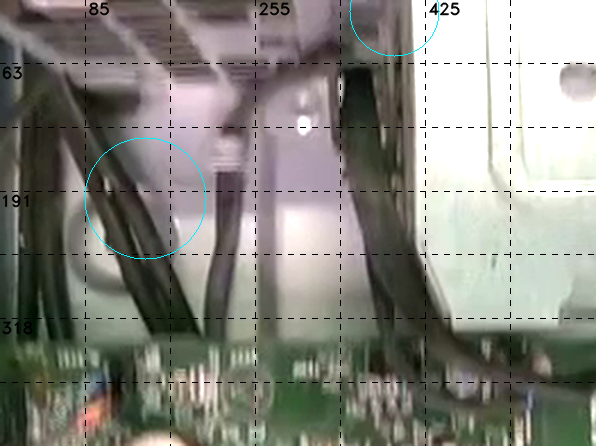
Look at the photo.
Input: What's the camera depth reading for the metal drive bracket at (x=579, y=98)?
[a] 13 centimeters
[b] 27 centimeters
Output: a
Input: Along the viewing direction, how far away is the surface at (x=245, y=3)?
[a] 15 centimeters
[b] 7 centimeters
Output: a
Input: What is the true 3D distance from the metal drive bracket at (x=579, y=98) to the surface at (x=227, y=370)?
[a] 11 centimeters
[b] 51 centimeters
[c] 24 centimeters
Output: a
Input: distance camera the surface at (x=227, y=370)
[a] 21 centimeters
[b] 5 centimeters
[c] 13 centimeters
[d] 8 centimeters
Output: a
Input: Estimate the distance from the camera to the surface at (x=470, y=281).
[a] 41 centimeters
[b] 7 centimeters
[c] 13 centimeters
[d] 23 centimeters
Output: c
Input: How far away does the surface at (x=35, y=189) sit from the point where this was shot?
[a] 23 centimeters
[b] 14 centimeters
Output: a
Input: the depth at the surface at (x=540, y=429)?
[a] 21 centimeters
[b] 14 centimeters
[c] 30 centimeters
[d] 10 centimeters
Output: a
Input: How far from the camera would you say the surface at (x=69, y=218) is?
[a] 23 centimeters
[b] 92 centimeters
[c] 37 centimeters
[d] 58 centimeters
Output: a
